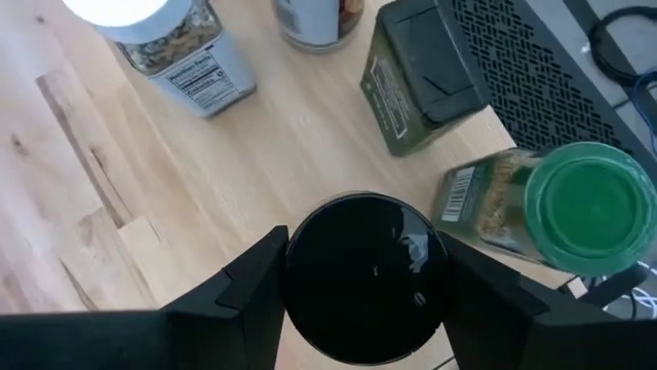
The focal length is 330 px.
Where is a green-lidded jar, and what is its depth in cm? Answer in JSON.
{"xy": [585, 207], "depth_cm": 10.9}
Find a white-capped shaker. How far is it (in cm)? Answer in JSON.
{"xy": [155, 32], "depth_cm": 12.0}
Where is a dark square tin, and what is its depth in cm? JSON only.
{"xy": [416, 86], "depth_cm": 13.8}
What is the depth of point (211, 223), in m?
0.215
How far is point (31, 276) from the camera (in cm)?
35.7
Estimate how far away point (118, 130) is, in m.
0.367
